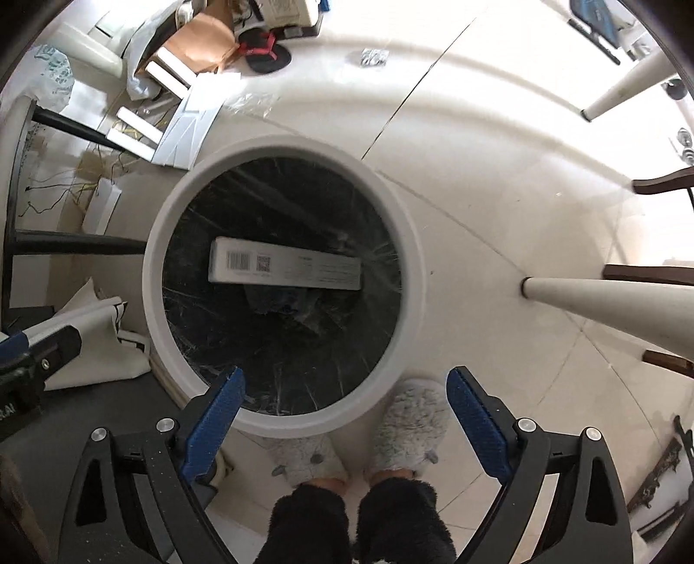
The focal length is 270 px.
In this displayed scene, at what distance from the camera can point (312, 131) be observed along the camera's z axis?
17.12 inches

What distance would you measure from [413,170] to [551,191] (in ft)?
1.01

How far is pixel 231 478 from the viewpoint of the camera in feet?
1.58

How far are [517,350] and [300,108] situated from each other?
632mm

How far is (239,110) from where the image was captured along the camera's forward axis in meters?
0.44

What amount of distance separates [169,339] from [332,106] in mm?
482

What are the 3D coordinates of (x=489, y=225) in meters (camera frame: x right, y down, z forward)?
(0.258, -0.121, 0.419)

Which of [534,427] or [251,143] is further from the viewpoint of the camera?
[251,143]

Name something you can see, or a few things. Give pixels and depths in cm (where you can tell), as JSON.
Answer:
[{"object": "round white trash bin", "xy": [284, 286]}, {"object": "long white carton", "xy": [284, 264]}, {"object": "pale tiled floor", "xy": [477, 195], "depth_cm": 41.8}]

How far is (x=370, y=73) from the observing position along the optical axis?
16.46 inches

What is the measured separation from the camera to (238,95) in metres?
0.44

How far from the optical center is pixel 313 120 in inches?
17.07

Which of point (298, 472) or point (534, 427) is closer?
point (534, 427)

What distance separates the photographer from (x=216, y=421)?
0.08 metres

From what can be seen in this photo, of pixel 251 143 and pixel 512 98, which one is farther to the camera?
pixel 512 98

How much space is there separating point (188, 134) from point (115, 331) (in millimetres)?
435

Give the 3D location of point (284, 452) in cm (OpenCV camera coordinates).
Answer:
(-10.5, 27.9, 40.4)

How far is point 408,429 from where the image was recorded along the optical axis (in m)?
0.40
